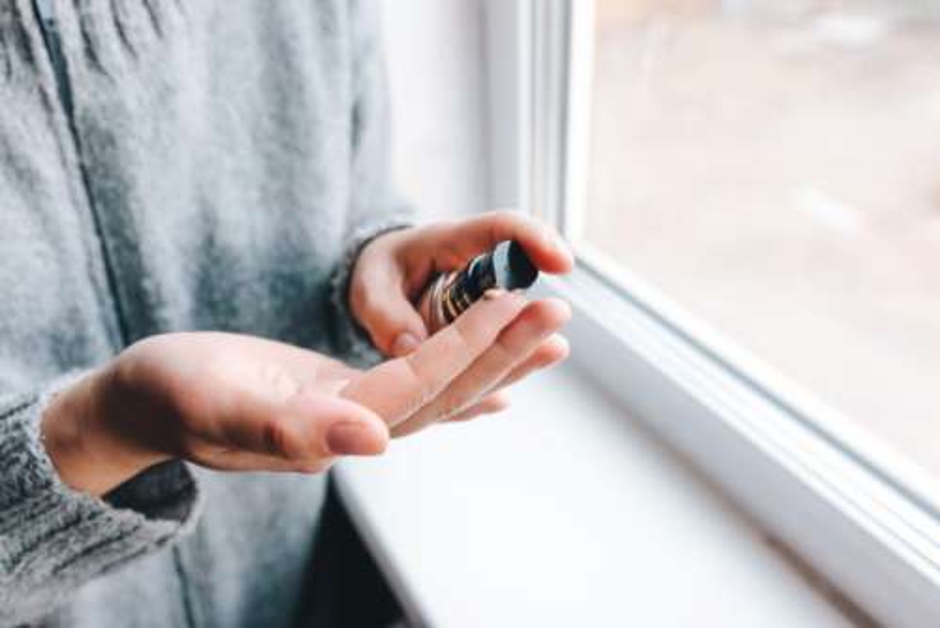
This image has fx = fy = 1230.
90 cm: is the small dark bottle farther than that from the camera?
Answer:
nope
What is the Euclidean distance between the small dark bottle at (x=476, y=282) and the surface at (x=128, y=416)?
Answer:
15.2 cm
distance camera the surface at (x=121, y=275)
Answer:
61.8 cm
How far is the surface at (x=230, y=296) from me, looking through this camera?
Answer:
66.3 cm
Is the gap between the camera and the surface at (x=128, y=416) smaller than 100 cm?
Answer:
yep
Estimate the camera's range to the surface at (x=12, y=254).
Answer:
57.2 cm
